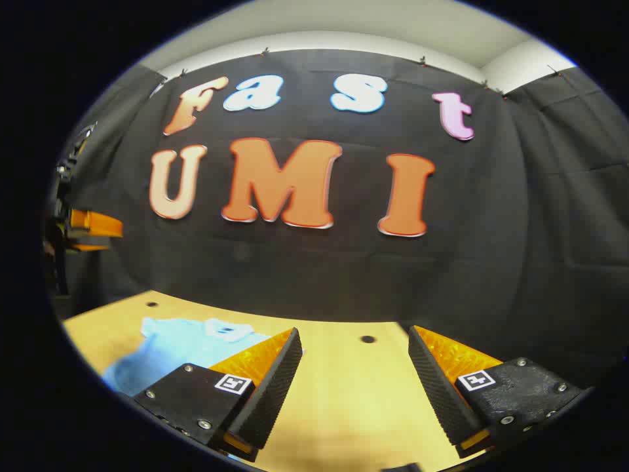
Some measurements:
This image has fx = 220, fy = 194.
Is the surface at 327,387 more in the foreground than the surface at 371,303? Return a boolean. true
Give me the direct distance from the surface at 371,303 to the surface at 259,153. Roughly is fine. approx. 666 mm
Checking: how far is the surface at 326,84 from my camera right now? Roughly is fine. approx. 480 mm
